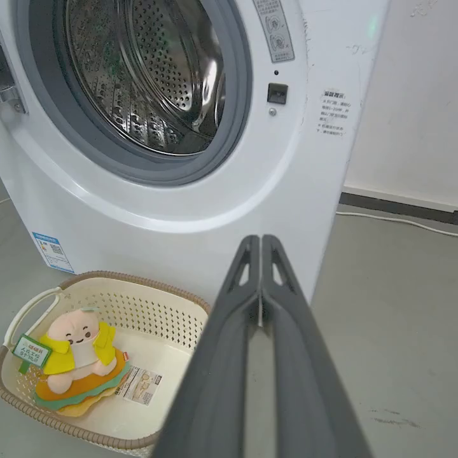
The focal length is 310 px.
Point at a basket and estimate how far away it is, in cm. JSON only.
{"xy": [156, 313], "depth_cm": 58.9}
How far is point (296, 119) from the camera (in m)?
0.369
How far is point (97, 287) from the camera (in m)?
0.573
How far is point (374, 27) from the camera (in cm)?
28.0
